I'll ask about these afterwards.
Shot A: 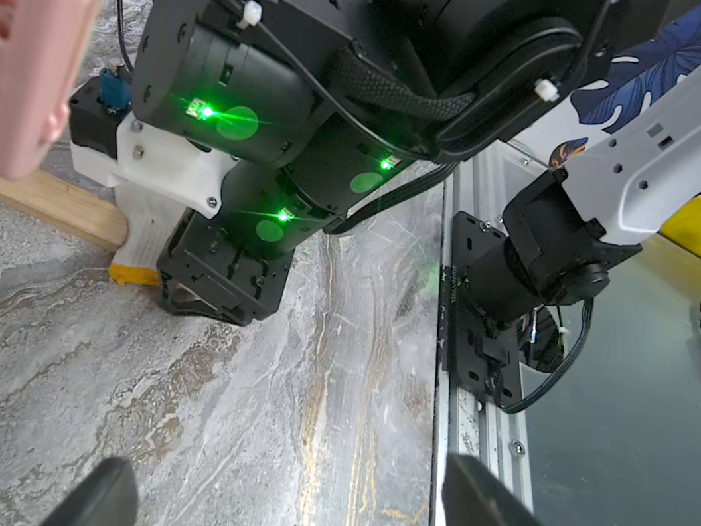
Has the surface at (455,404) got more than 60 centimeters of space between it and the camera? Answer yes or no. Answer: No
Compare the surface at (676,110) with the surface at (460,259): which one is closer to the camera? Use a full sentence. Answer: Comparing the surface at (676,110) with the surface at (460,259), the nearer to the camera is the surface at (676,110).
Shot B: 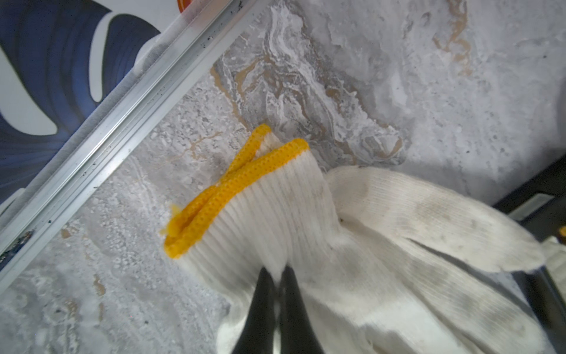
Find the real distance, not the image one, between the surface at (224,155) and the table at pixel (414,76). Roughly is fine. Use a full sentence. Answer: Between the surface at (224,155) and the table at pixel (414,76), the distance is 12 centimeters.
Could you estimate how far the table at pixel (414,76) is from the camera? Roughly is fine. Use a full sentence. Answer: Measured from the camera, the table at pixel (414,76) is 11 centimeters away.
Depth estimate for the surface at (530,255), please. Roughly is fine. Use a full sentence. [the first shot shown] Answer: In camera coordinates, the surface at (530,255) has a depth of 41 centimeters.
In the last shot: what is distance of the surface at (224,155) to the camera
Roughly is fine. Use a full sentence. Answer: The surface at (224,155) sits 11 centimeters from the camera.
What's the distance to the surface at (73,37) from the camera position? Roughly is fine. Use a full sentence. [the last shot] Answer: The distance from the camera to the surface at (73,37) is 10 centimeters.
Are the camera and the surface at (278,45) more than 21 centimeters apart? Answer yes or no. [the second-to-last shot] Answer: No
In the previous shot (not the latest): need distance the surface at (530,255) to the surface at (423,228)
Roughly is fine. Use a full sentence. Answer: A straight line from the surface at (530,255) to the surface at (423,228) would be 12 centimeters long.
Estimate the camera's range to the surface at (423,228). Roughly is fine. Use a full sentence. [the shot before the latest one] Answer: Judging by eye, the surface at (423,228) is 50 centimeters from the camera.
